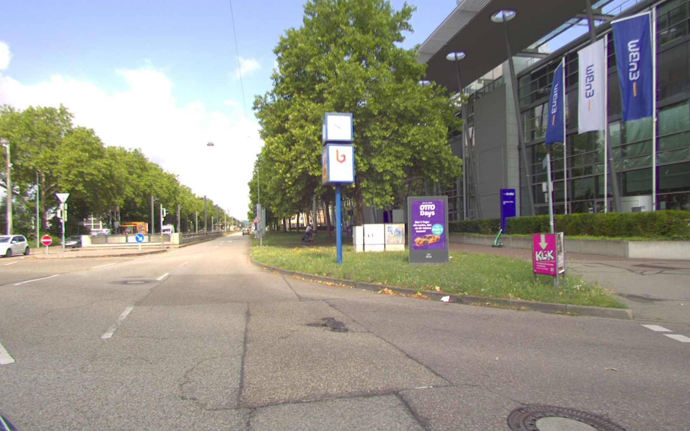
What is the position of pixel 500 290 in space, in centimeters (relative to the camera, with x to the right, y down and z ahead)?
(341, 159, 917)

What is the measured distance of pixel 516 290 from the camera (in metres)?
8.75

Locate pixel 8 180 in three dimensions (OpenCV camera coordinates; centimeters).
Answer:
(-4315, -434, 5267)

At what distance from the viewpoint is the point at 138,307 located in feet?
26.1

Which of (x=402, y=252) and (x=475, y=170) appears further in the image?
(x=475, y=170)

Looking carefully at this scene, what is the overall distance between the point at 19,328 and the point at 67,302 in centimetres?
245

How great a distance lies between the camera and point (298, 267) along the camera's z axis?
50.2 feet

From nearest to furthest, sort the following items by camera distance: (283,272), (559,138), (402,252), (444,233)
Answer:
(283,272) → (402,252) → (444,233) → (559,138)

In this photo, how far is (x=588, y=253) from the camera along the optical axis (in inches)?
781

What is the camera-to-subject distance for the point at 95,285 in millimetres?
11810

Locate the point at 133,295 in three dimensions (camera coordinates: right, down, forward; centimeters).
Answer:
(-499, 183, 971)

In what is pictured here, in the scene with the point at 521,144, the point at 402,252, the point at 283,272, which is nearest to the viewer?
the point at 283,272

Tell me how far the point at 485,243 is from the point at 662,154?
2491 cm

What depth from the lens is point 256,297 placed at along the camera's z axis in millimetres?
9561

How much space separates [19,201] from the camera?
47478 mm

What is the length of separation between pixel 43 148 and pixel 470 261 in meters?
53.6

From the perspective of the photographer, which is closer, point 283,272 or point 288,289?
point 288,289

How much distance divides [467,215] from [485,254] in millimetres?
1363

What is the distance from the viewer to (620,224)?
1927cm

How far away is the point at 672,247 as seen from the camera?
15.9 metres

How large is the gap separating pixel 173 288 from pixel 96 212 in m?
68.4

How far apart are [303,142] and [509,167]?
26.3 metres

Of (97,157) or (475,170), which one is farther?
(97,157)
